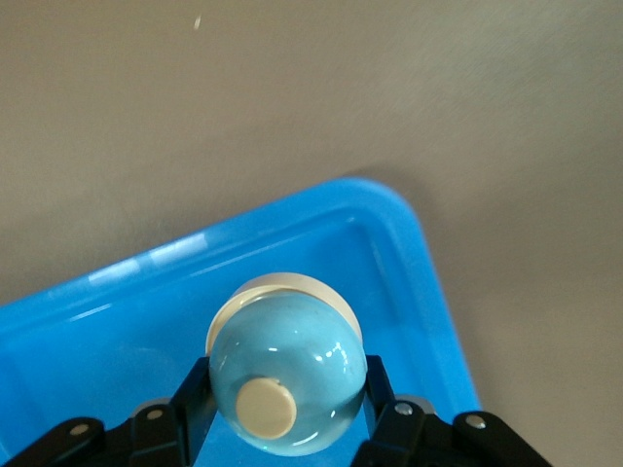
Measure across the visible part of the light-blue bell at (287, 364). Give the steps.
True span ≈ 5.4 cm
Edges: (210, 377), (364, 352)
Span in the image = √((364 - 210)² + (377 - 352)²) = 156 px
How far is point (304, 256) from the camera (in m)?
0.21
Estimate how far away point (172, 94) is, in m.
0.20
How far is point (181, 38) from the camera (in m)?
0.20
